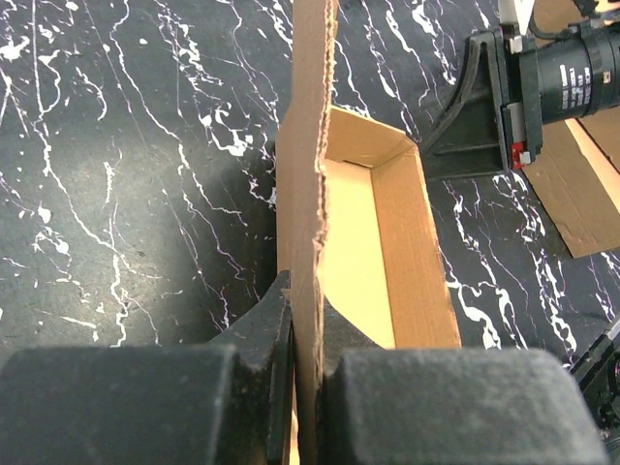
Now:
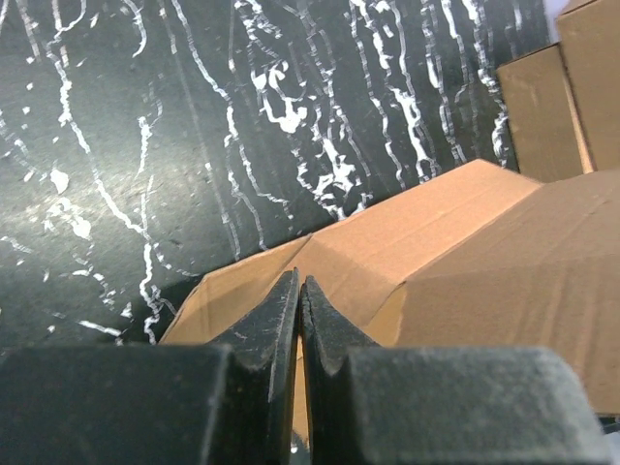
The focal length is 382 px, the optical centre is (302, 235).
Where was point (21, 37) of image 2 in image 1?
[16, 122]
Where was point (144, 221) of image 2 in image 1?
[112, 238]
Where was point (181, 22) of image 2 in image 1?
[135, 89]
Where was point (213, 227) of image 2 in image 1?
[172, 238]
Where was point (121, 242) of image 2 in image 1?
[94, 255]
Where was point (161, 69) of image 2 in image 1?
[120, 125]
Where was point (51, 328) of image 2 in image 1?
[41, 323]
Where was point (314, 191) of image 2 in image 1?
[268, 200]
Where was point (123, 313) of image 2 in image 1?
[98, 309]
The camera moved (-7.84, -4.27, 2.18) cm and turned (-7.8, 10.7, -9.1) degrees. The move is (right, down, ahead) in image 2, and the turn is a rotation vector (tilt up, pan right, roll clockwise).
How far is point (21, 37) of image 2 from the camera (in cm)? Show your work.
Same point in image 1: (16, 122)
Lens distortion: small
Without the rotation = (16, 122) rotated by (7.8, -10.7, 9.1) degrees = (-108, -29)
Shift in x = -108 - 21 = -129 px
Pixels from centre = -108 - 302 = -410 px
Depth = (focal length * move right - pixels from centre * move ahead) / shift = (382 * (-7.84) - (-410) * 2.18) / (-129) = (-2994.88 - (-893.8)) / (-129) = -2101.08 / (-129) = 16.3 cm
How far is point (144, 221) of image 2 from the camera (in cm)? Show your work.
Same point in image 1: (112, 238)
Lens distortion: small
Without the rotation = (112, 238) rotated by (7.8, -10.7, 9.1) degrees = (16, 142)
Shift in x = 16 - 144 = -128 px
Pixels from centre = 16 - 302 = -286 px
Depth = (focal length * move right - pixels from centre * move ahead) / shift = (382 * (-7.84) - (-286) * 2.18) / (-128) = (-2994.88 - (-623.48)) / (-128) = -2371.4 / (-128) = 18.5 cm
